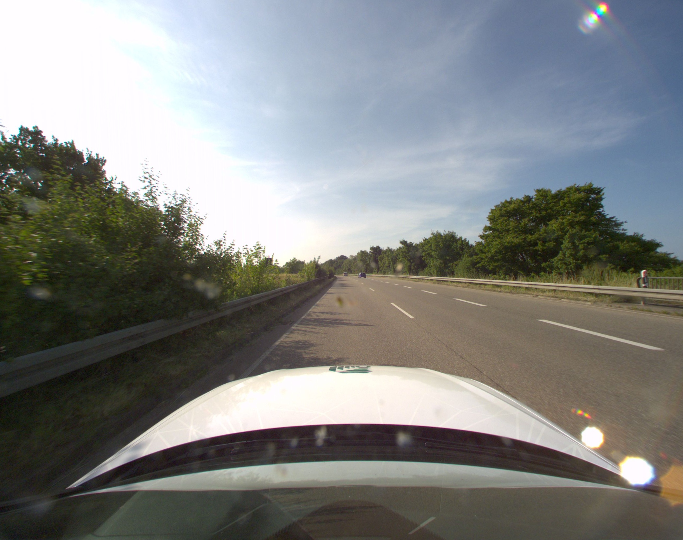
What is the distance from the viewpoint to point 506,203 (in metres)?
28.1

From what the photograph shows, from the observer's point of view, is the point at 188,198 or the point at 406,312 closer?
the point at 188,198

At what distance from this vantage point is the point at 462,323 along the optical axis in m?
7.45

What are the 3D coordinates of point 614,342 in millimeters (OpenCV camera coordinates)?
(5588, 1521, 5335)

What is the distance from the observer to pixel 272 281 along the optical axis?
10.7 meters

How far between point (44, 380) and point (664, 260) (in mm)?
31040

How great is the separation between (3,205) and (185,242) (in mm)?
25168

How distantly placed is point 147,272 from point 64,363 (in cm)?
141

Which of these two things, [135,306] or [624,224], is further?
[624,224]

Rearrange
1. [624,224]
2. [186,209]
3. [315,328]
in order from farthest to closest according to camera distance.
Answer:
1. [624,224]
2. [315,328]
3. [186,209]

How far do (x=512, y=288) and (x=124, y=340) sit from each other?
19150 mm

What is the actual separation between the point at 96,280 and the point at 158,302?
0.77 metres

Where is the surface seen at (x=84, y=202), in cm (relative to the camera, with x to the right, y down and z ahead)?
(-2306, -577, 2250)

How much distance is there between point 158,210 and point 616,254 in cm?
2905

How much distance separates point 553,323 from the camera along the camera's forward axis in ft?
23.6

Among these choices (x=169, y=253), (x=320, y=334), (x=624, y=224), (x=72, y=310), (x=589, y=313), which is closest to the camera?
(x=72, y=310)

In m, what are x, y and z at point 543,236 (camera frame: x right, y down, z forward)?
(16.60, -2.64, 21.55)

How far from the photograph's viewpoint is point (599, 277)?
1476cm

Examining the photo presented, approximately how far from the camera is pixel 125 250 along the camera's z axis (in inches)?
156

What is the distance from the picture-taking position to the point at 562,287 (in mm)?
12727

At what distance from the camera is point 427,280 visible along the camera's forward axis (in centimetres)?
3307

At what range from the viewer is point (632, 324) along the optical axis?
7006 millimetres

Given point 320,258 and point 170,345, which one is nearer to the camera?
point 170,345
